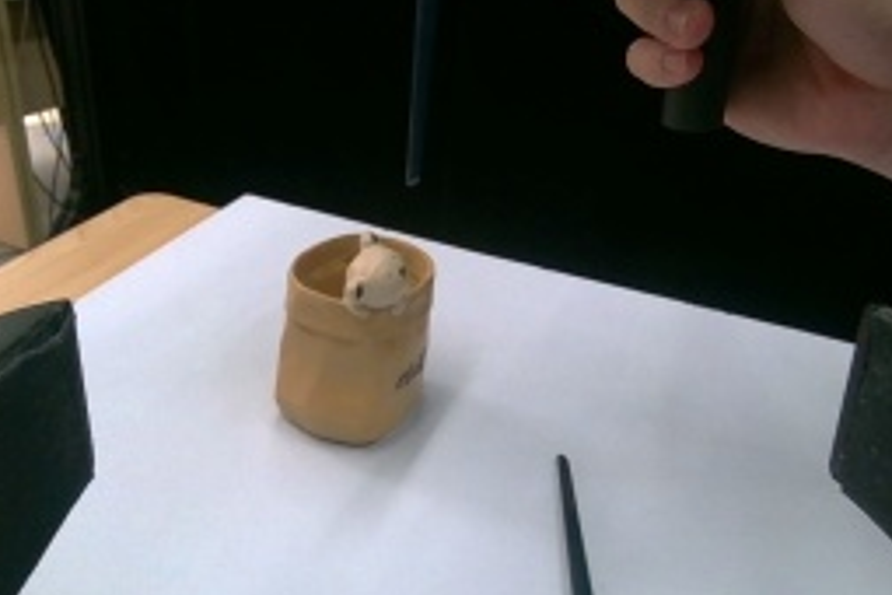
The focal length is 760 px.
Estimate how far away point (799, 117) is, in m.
0.290
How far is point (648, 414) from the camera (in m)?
0.412
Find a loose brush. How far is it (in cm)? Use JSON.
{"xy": [582, 586], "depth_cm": 30.3}
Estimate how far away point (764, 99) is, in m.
0.296
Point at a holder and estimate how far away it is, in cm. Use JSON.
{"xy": [351, 344], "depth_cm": 34.6}
